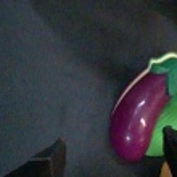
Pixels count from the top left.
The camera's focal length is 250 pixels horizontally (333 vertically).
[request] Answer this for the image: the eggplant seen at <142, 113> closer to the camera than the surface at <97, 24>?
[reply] Yes.
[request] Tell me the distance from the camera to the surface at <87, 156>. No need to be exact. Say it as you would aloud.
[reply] Twenty-three centimetres.
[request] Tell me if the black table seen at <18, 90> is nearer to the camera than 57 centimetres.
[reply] Yes.
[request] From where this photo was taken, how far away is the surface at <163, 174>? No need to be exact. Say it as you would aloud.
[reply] Twenty centimetres.
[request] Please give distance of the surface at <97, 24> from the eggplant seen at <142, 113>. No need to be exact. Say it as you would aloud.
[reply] Seven centimetres.
